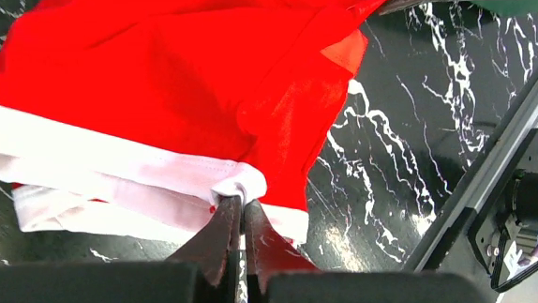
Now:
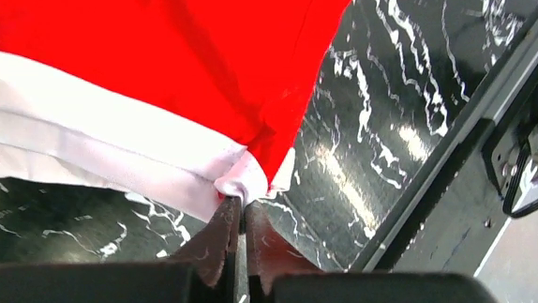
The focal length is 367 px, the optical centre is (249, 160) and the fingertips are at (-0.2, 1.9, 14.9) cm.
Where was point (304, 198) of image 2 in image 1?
[326, 265]
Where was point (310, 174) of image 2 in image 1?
[331, 247]
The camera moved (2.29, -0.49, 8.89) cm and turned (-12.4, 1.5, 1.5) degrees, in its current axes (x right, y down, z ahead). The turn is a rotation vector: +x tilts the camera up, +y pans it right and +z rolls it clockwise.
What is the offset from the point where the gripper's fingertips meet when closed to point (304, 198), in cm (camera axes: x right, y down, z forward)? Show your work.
Same point in image 1: (326, 265)
Lens distortion: small
With the camera's turn undone = (326, 265) rotated by (12.4, -1.5, -1.5) degrees = (315, 181)
Parallax in y = 181 - 198 = -17 px
Pixels from centre = 181 - 160 = 21 px
Depth = (focal length · move down - pixels from centre · move ahead) / parallax = (367 · (-0.49) - 21 · 8.89) / (-17) = (-179.83 - 186.69) / (-17) = -366.52 / (-17) = 21.6 cm
Right of the camera = (x - centre x) · depth / focal length = (304 - 249) · 21.6 / 367 = 3.2 cm
Down from the camera = (y - centre y) · depth / focal length = (198 - 160) · 21.6 / 367 = 2.2 cm
Offset = (right, down, depth) - fingertips = (3.2, 2.2, 21.6) - (-0.2, 1.9, 14.9) = (3.4, 0.3, 6.7) cm
Between the fingers? no
